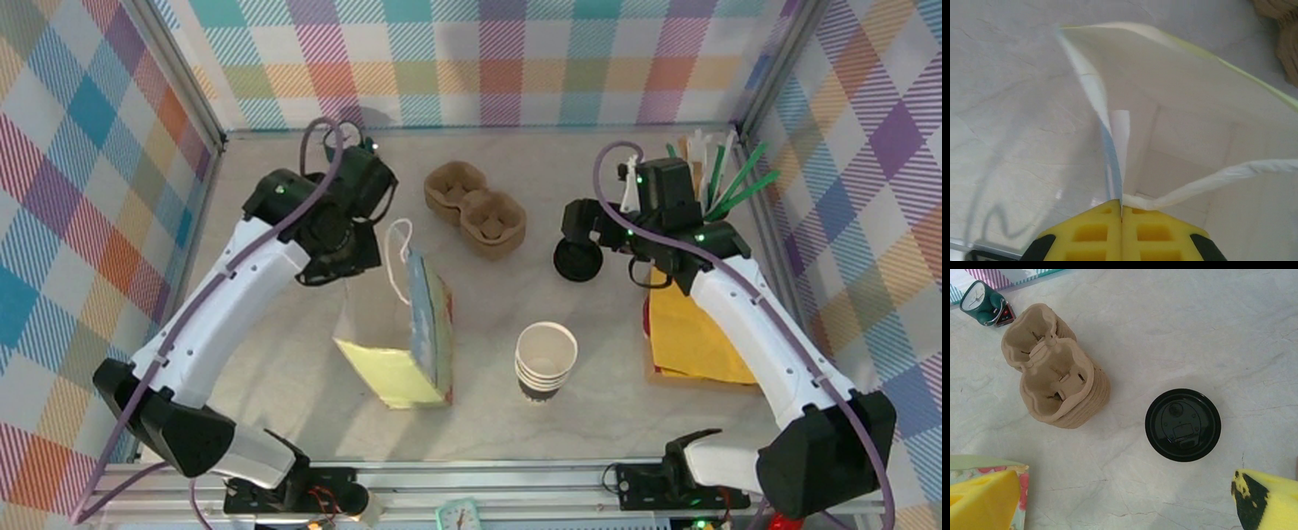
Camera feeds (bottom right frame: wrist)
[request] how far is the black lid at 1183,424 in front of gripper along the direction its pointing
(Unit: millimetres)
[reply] 168
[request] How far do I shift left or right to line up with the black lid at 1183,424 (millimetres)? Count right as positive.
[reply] 78
